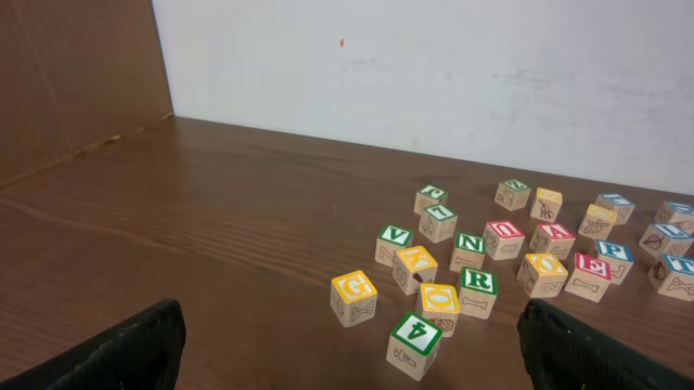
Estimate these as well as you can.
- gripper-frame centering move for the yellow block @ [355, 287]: Right by 0.005 m and down by 0.126 m.
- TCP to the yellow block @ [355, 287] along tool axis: 0.159 m.
